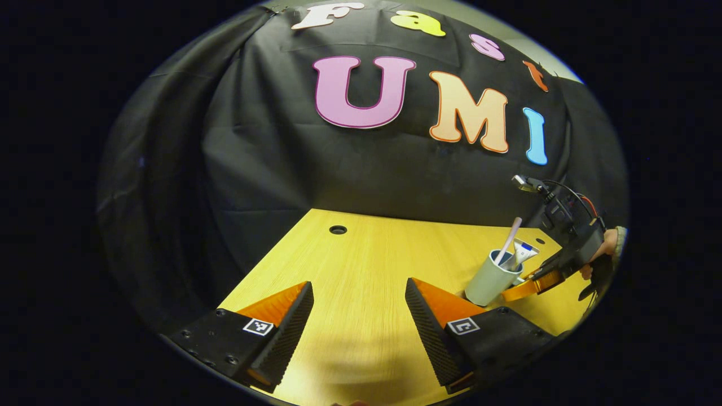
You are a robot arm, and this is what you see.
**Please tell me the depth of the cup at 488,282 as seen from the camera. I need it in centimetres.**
That's 24.4 centimetres.

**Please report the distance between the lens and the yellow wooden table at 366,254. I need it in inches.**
Maybe 18.0 inches.

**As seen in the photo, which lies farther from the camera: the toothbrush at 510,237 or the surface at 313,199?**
The surface at 313,199 lies farther out.

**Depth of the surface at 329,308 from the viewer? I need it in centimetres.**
Depth: 27.5 centimetres.

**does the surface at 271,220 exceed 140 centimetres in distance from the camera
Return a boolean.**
false

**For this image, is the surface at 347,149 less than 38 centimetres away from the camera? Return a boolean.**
false

